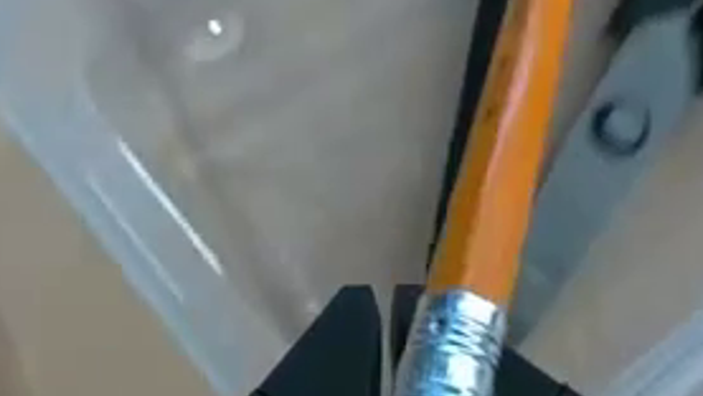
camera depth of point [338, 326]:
3.6 in.
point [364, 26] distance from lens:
6.9 in.
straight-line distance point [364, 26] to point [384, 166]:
1.2 in.
